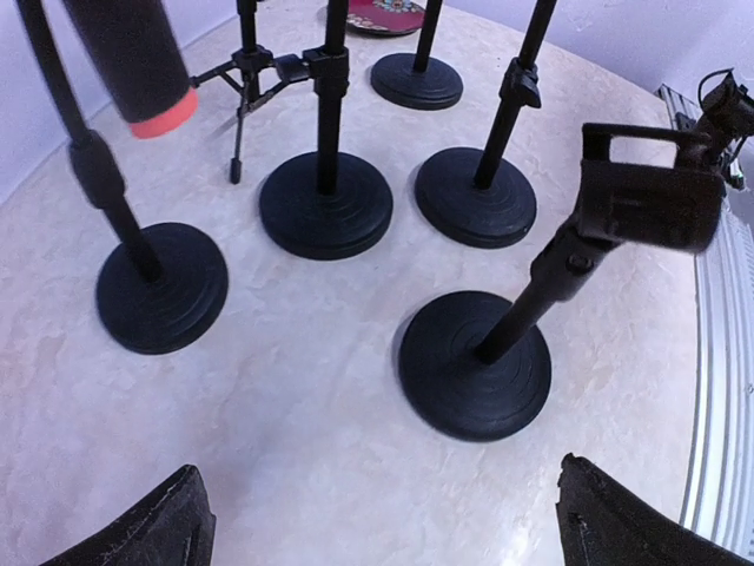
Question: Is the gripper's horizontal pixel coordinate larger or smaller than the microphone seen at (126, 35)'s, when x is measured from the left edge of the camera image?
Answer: larger

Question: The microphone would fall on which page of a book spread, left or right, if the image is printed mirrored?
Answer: right

